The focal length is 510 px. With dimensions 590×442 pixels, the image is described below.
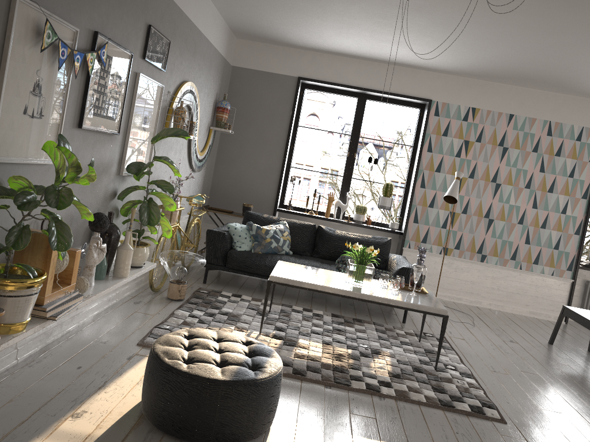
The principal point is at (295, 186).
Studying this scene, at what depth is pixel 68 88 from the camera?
9.60 ft

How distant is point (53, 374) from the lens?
2869 mm

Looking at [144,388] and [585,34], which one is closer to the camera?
[144,388]

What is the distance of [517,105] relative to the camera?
6.80m

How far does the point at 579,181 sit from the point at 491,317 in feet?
7.25

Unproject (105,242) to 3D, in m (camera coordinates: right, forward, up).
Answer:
(-1.33, 3.59, -0.39)

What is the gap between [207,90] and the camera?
6.02m

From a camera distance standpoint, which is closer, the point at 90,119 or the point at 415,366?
the point at 90,119

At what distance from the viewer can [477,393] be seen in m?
3.68

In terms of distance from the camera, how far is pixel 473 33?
4981 millimetres

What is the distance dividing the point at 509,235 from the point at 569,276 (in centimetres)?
96

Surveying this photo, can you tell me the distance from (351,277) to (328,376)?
3.27ft

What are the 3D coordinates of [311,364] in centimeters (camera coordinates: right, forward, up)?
(12, 367, -128)

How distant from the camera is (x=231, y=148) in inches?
278

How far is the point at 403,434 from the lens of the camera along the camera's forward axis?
2926 mm

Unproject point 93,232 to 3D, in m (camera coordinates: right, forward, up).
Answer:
(-1.45, 3.67, -0.33)

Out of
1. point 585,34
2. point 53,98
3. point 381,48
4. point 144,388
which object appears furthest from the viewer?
point 381,48

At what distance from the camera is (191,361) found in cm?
259

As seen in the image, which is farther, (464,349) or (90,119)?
(464,349)

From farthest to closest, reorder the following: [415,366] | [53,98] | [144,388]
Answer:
[415,366] > [53,98] > [144,388]

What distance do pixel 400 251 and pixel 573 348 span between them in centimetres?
228

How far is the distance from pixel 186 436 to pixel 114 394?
1.95 feet

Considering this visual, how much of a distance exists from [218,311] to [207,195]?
2756 millimetres
